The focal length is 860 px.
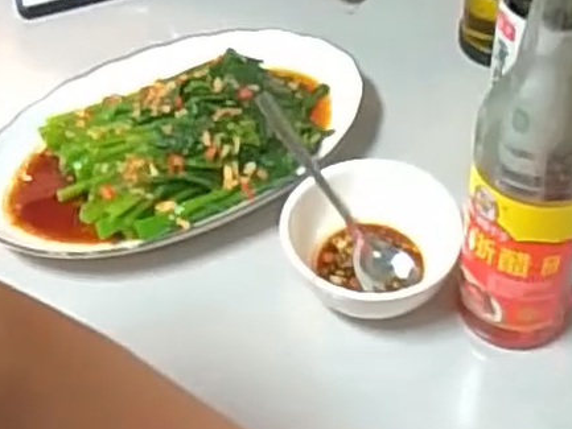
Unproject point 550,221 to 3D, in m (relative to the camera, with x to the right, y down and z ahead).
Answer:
(0.135, 0.003, 0.441)

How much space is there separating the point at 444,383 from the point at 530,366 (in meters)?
0.053

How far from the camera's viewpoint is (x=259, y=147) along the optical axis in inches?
24.49

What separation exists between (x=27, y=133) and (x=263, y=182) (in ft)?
0.626

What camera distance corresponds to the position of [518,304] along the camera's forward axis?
499 millimetres

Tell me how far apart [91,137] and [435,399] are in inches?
12.16

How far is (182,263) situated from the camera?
59.8 centimetres

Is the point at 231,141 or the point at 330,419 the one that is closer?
the point at 330,419

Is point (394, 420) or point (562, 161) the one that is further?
point (394, 420)

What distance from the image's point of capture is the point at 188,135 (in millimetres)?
624

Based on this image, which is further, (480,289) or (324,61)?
(324,61)

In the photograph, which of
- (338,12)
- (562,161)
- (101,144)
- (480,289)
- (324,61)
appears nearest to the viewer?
(562,161)

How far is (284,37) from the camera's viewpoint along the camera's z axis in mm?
706

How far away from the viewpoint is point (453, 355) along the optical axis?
1.746 feet

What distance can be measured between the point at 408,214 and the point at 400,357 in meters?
0.100

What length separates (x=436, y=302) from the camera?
546mm

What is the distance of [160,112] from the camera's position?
2.118ft

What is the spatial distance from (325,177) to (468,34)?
9.11 inches

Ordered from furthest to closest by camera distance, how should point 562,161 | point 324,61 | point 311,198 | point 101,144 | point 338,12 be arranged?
point 338,12
point 324,61
point 101,144
point 311,198
point 562,161

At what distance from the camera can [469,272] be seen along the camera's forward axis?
1.675 ft

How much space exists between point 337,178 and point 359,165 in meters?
0.018

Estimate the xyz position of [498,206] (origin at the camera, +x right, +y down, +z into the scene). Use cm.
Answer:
(11.0, -0.4, 44.7)

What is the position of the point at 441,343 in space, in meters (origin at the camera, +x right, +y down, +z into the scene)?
(0.097, 0.080, 0.538)
